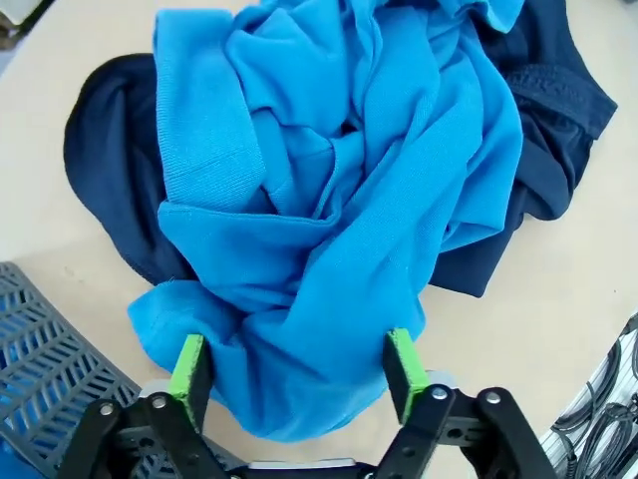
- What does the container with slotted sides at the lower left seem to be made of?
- It seems to be made of plastic.
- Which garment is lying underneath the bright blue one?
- A dark navy garment is lying underneath the bright blue one.
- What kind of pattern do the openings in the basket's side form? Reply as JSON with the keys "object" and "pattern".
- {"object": "basket", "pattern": "rows of slots"}
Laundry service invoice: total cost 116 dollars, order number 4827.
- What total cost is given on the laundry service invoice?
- The total cost given is 116 dollars.
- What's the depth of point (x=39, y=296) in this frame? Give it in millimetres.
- Somewhere near 215 mm.
